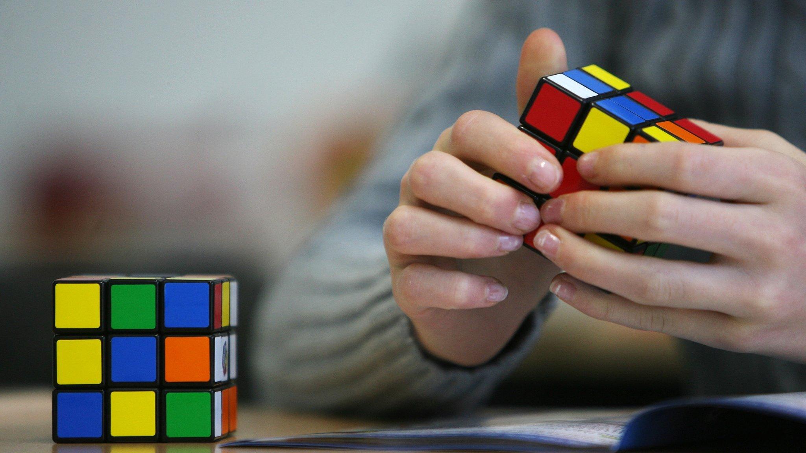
distance from the spot at (198, 288) to the yellow square sticker at (599, 131) is roughly 14.8 cm
From where the picture was taken, the yellow square sticker at (599, 131) is about 24.8 cm away.
The camera sees the spot at (162, 315) at a depth of 28.0 cm.
